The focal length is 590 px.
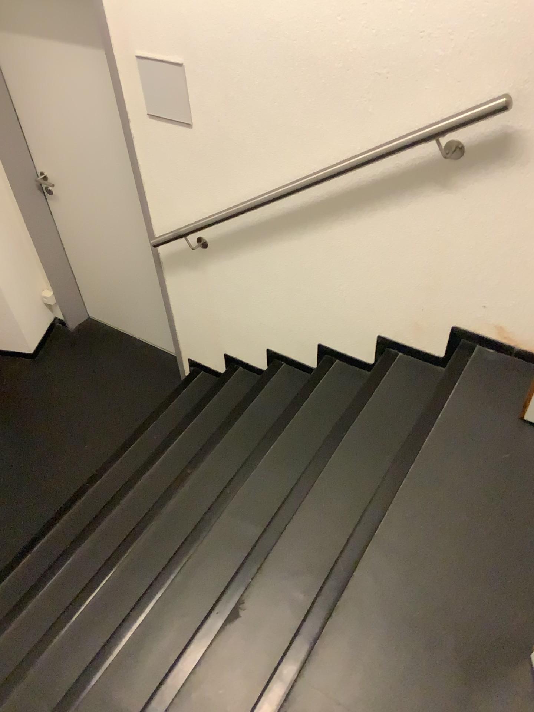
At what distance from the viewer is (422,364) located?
2.25m

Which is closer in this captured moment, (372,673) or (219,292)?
(372,673)

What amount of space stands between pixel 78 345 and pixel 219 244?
1596 mm

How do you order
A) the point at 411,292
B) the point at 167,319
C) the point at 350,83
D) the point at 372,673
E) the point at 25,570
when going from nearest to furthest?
the point at 372,673, the point at 350,83, the point at 411,292, the point at 25,570, the point at 167,319

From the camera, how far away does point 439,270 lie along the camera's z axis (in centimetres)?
197

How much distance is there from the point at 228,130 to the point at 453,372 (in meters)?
1.16

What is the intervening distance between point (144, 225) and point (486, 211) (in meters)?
1.55

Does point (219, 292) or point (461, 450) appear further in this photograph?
point (219, 292)

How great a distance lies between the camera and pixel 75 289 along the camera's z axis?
3.66 m

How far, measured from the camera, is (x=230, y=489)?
2152mm

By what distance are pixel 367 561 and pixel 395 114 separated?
1255 mm

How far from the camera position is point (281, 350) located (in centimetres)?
271

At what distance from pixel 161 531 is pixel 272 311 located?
1018mm

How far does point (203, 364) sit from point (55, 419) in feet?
2.90

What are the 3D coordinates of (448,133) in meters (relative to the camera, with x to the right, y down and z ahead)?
(0.51, -0.61, 1.66)

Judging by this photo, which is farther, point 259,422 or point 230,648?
point 259,422

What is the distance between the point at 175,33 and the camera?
1.96m

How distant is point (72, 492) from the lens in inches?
113

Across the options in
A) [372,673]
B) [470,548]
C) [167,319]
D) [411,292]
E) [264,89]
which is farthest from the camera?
[167,319]

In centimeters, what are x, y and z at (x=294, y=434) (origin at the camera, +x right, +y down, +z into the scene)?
(11, 33, 230)

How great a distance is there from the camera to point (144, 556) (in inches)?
83.8

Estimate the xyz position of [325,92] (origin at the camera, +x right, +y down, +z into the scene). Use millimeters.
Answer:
(181, -778, 1788)

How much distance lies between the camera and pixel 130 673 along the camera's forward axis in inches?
66.5
